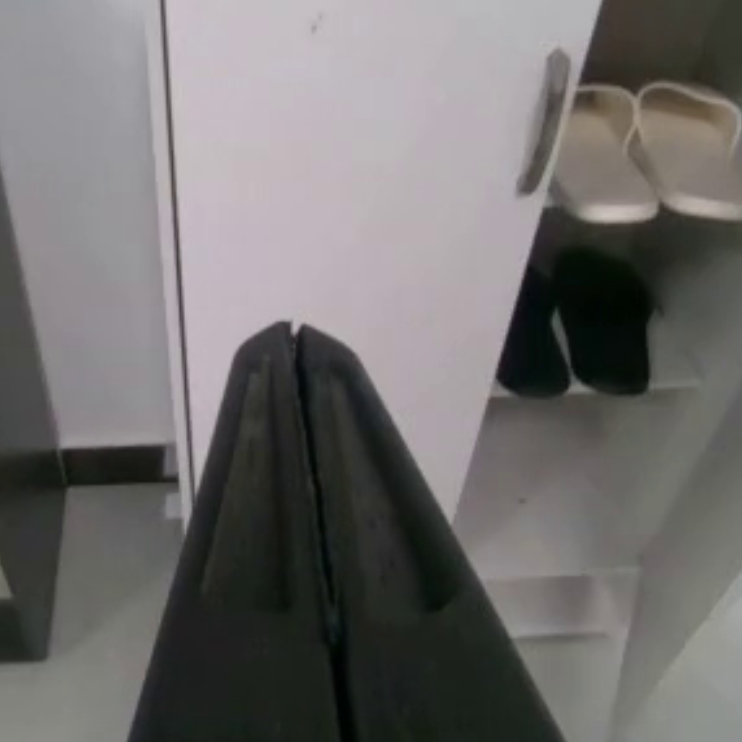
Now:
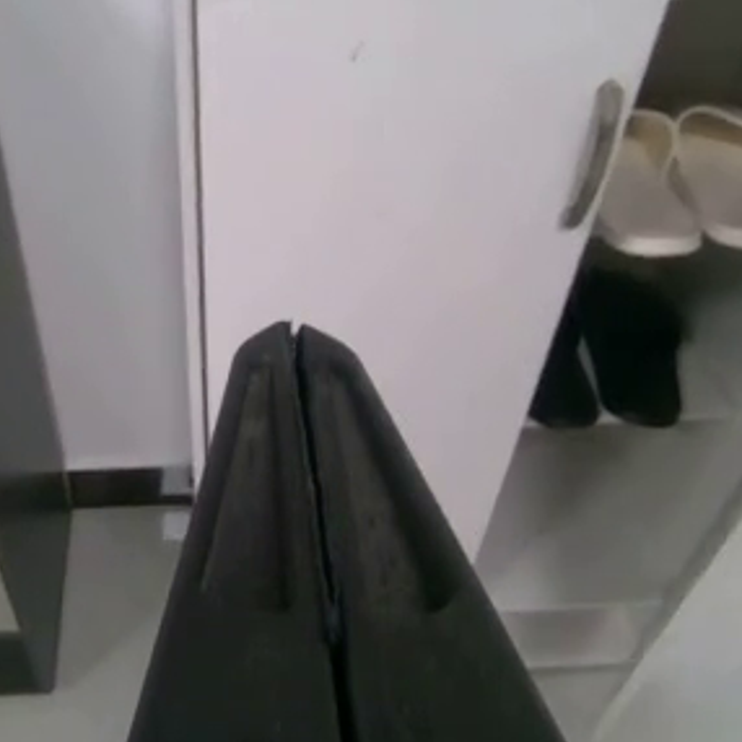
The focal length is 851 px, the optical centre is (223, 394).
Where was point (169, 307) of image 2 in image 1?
[157, 286]
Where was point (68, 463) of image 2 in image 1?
[62, 441]
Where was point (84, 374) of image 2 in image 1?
[75, 353]
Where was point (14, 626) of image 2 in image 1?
[8, 594]
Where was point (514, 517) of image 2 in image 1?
[488, 486]
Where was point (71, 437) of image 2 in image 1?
[64, 415]
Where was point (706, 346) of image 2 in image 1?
[674, 316]
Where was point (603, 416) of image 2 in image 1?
[574, 385]
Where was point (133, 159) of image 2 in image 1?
[119, 141]
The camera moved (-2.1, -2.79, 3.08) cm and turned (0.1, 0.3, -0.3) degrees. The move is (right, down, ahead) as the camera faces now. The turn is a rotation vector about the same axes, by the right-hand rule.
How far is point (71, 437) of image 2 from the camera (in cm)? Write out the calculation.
Match in image 1: (64, 415)
Lens distortion: small
Without the rotation = (64, 415) rotated by (-0.1, -0.3, 0.3) degrees = (59, 416)
Disparity in y = 416 − 437 = -21 px
Pixels from centre = 416 − 394 = 22 px
Depth = (focal length × move down − pixels from centre × move ahead) / disparity = (851 × (-2.79) − 22 × 3.08) / (-21) = (-2374.29 − 67.76) / (-21) = -2442.05 / (-21) = 116.3 cm
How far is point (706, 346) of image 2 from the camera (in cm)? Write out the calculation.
Match in image 1: (674, 316)
Lens distortion: small
Without the rotation = (674, 316) rotated by (-0.1, -0.3, 0.3) degrees = (669, 320)
Disparity in x = 669 − 706 = -37 px
Pixels from centre = 669 − 223 = 446 px
Depth = (focal length × move right − pixels from centre × move ahead) / disparity = (851 × (-2.1) − 446 × 3.08) / (-37) = (-1787.1 − 1373.68) / (-37) = -3160.78 / (-37) = 85.4 cm
